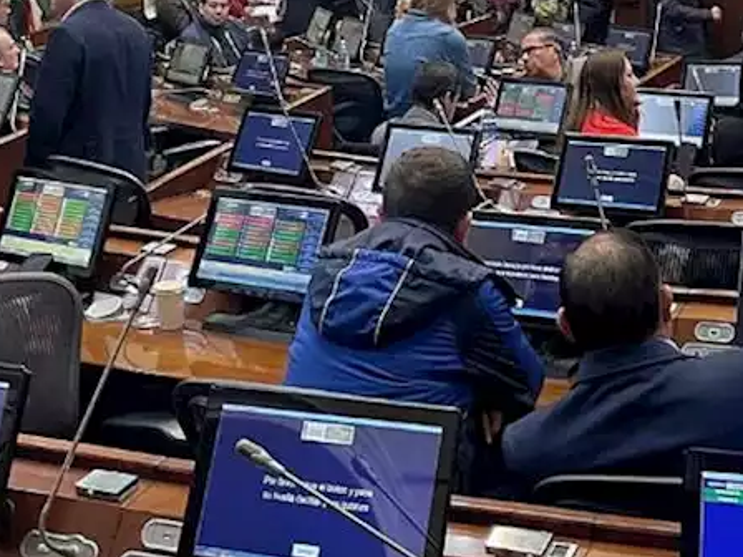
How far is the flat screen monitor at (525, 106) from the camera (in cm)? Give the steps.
Edges: (494, 106), (565, 106)
Real span ≈ 30.1 cm
Apparent span = 565 − 494 = 71 px
Focal length ≈ 1800 px
Depth = focal length × real span / apparent span = 1800 × 30.1 / 71 = 763.1 cm
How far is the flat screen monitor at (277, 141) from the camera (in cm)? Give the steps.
Edges: (234, 140), (311, 151)
Real span ≈ 28.7 cm
Apparent span = √((311 − 234)² + (151 − 140)²) = 78 px
Depth = focal length × real span / apparent span = 1800 × 28.7 / 78 = 662.3 cm
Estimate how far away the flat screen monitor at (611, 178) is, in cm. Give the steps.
Edges: (554, 178), (669, 177)
Real span ≈ 36.3 cm
Apparent span = √((669 − 554)² + (178 − 177)²) = 115 px
Depth = focal length × real span / apparent span = 1800 × 36.3 / 115 = 568.2 cm
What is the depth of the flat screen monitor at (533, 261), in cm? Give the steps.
Edges: (469, 230), (596, 230)
Real span ≈ 32.9 cm
Apparent span = 596 − 469 = 127 px
Depth = focal length × real span / apparent span = 1800 × 32.9 / 127 = 466.3 cm
